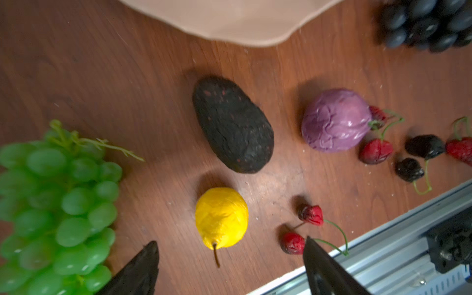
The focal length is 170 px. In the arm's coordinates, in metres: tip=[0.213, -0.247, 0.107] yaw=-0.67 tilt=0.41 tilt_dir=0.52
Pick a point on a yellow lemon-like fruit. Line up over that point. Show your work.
Yellow lemon-like fruit: at (220, 217)
Spot straight below the gripper: (220, 208)
Error right in the picture ≈ 0.000 m
Error up in the picture ≈ -0.006 m
Picture right, in the arm's axes = (cos(yaw), sin(yaw)) = (cos(-0.67), sin(-0.67)) = (0.784, -0.621)
Picture up, in the arm's axes = (-sin(yaw), cos(yaw)) = (0.621, 0.784)
Move = error right × picture right + error up × picture up = 0.000 × (0.784, -0.621) + (-0.006) × (0.621, 0.784) = (-0.004, -0.005) m
New position = tip + move = (0.213, -0.247) + (-0.004, -0.005) = (0.209, -0.252) m
Length of the move = √((-0.004)² + (-0.005)²) = 0.006 m
Lined up already (within 0.02 m)? 0.006 < 0.02, so yes
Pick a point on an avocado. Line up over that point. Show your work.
Avocado: at (232, 125)
Spot straight below the gripper: (220, 208)
Error right in the picture ≈ 0.009 m
Error up in the picture ≈ 0.068 m
Picture right, in the arm's axes = (cos(yaw), sin(yaw)) = (cos(-0.67), sin(-0.67)) = (0.784, -0.621)
Picture up, in the arm's axes = (-sin(yaw), cos(yaw)) = (0.621, 0.784)
Move = error right × picture right + error up × picture up = 0.009 × (0.784, -0.621) + 0.068 × (0.621, 0.784) = (0.049, 0.048) m
New position = tip + move = (0.213, -0.247) + (0.049, 0.048) = (0.262, -0.199) m
Length of the move = √(0.049² + 0.048²) = 0.069 m
Lined up already (within 0.02 m)? 0.069 ≥ 0.02, so no
